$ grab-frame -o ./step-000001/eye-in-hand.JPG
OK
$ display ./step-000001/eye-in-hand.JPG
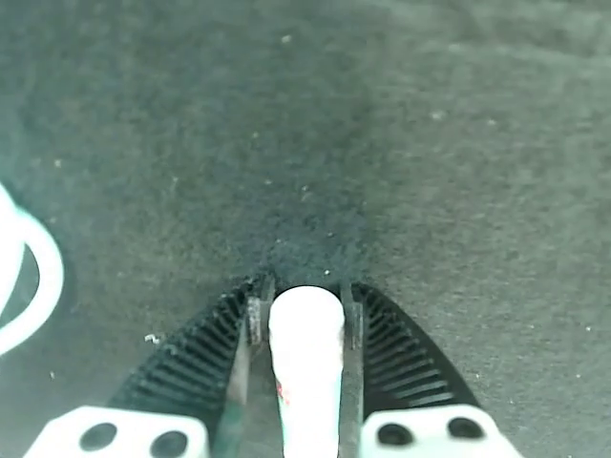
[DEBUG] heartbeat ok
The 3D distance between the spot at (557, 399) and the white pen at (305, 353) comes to 3.8 inches.
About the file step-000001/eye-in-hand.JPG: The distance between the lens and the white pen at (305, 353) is 4.5 inches.
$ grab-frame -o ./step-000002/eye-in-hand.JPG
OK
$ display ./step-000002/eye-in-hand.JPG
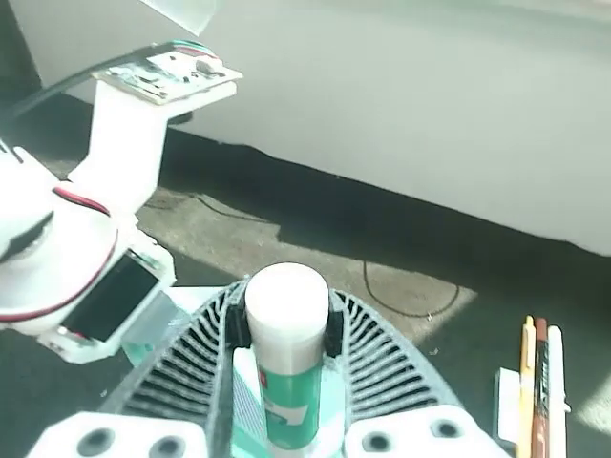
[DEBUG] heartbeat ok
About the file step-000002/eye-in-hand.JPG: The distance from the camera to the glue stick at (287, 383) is 5.0 inches.
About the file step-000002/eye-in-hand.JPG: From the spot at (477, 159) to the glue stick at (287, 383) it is 16.7 inches.
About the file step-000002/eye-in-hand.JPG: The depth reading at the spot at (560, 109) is 16.2 inches.
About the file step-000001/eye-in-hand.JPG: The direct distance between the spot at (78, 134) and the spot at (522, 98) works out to 3.7 inches.
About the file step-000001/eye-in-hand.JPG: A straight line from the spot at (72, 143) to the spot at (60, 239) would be 1.4 inches long.
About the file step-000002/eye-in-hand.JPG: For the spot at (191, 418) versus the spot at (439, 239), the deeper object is the spot at (439, 239).
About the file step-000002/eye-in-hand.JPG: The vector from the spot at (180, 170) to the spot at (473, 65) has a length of 15.2 inches.
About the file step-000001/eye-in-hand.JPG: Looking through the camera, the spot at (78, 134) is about 3.9 inches away.
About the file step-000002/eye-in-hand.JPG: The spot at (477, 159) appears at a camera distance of 19.0 inches.
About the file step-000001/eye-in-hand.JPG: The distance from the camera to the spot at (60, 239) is 4.8 inches.
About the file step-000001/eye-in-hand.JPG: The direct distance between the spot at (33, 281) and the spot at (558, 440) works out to 7.8 inches.
